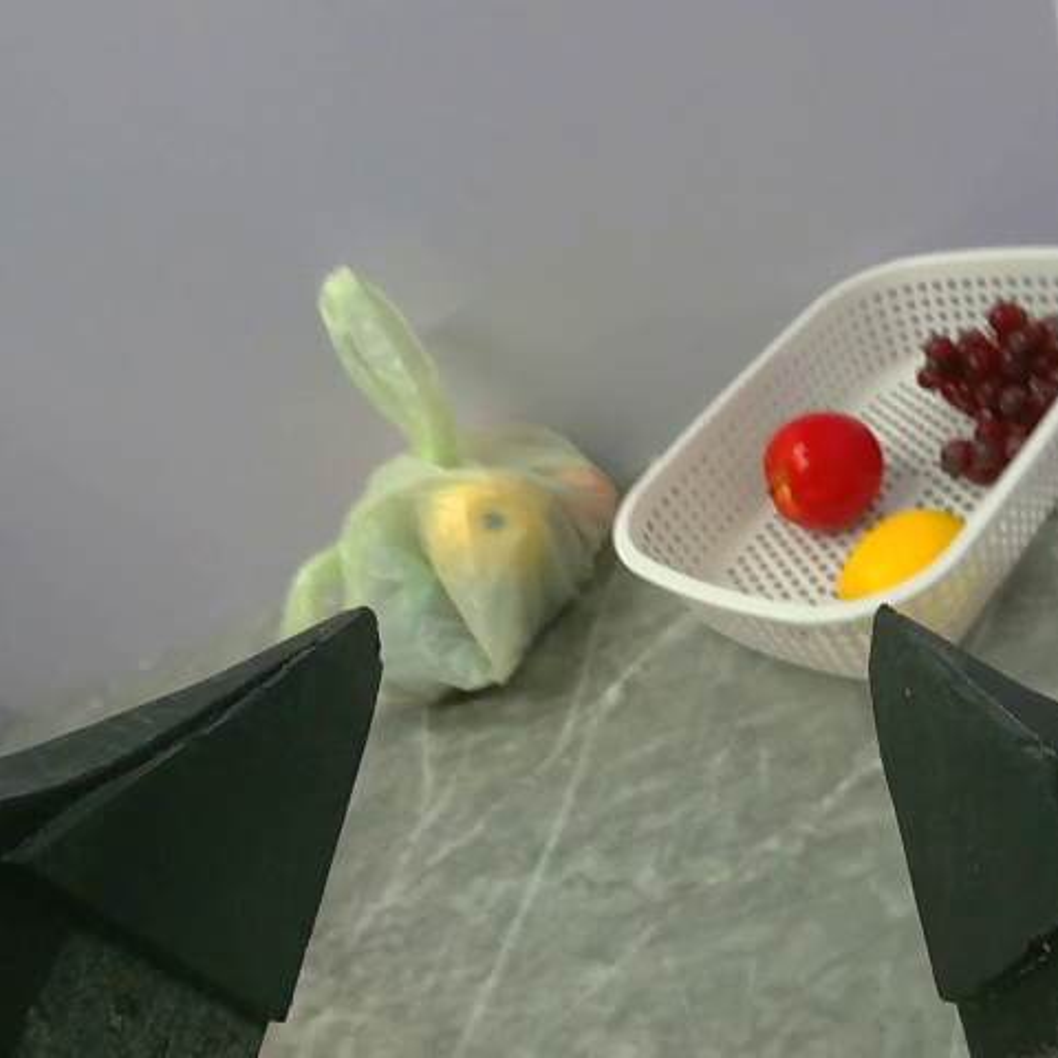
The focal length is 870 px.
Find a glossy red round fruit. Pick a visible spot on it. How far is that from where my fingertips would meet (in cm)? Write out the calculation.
Where the fingertips would meet: pixel (618, 632), depth ≈ 14.9 cm
Glossy red round fruit: pixel (821, 457), depth ≈ 55.7 cm
Ahead = object depth − fingertip depth = 55.7 − 14.9 = 40.8 cm
Right of the fingertips ≈ 11.5 cm
Down from the fingertips ≈ -6.2 cm
Straight-line distance = √(ahead² + right² + down²) = √(40.8² + 11.5² + (-6.2)²) = 42.8 cm
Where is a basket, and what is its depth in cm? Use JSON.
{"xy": [699, 530], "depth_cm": 60.8}
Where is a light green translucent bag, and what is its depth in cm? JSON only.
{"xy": [472, 534], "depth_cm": 57.6}
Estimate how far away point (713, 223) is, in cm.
66.4
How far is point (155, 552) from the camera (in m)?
0.838
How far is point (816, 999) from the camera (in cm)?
37.7
